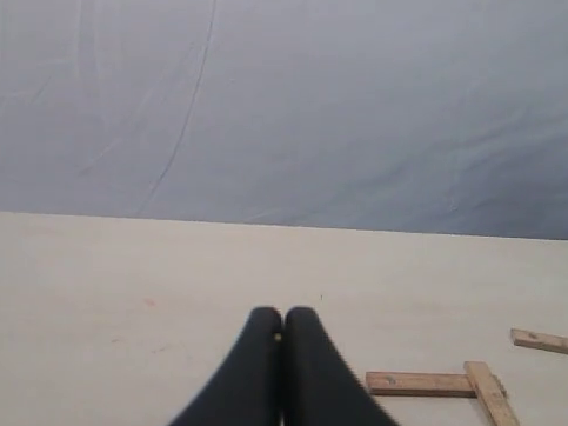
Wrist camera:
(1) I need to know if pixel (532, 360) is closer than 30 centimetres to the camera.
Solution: No
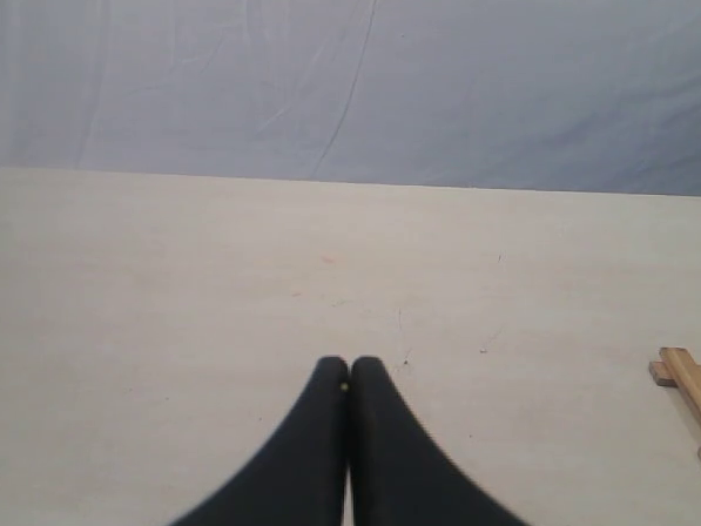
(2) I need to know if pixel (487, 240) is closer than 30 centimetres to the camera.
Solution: No
